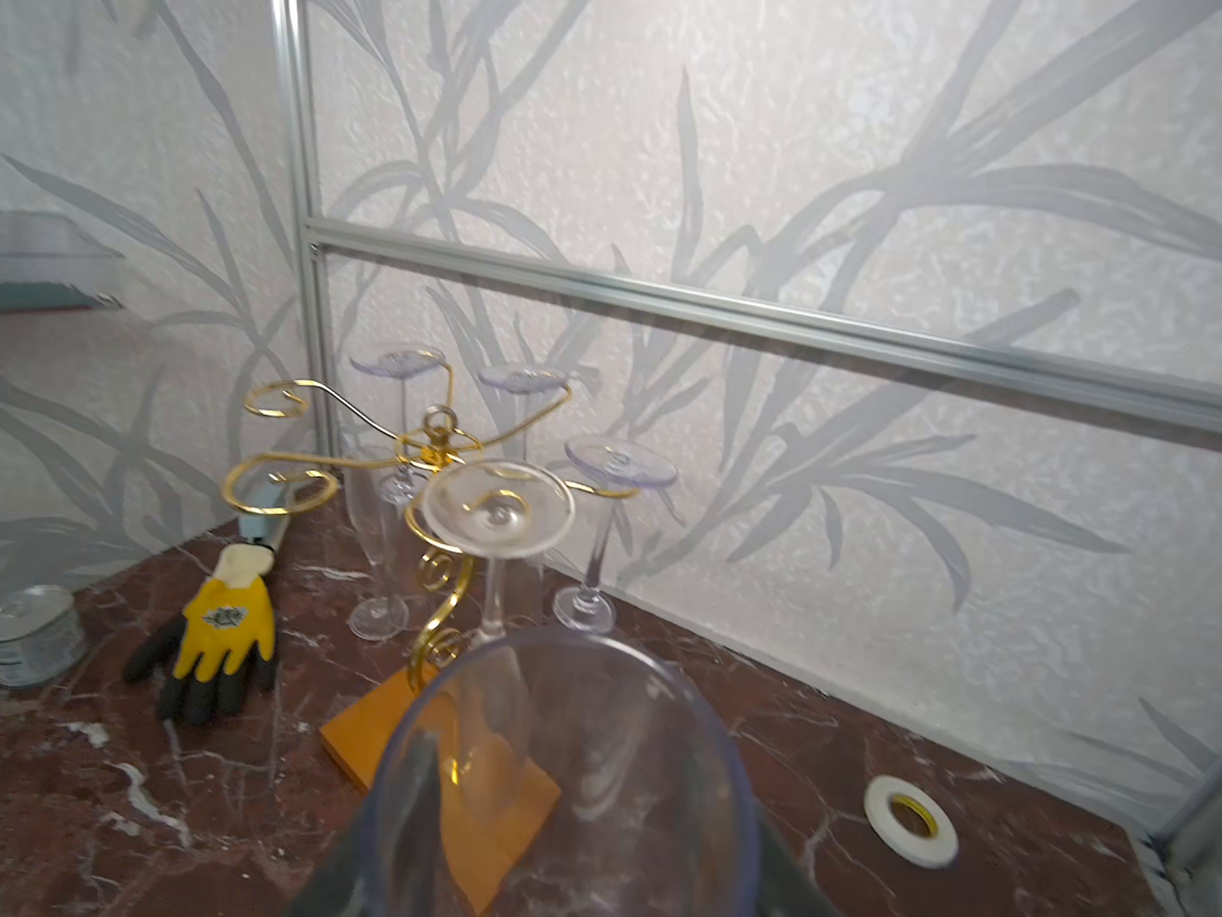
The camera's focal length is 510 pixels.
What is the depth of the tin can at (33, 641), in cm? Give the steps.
True size ≈ 9.3 cm
Edge pixels: (14, 592), (49, 679)
Size in pixels = √((49 − 14)² + (679 − 592)²) = 94 px
Distance from the camera = focal length × true size / size in pixels = 510 × 9.3 / 94 = 50.5 cm
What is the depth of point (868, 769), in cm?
53.4
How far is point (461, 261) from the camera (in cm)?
68.3
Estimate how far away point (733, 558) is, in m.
0.671
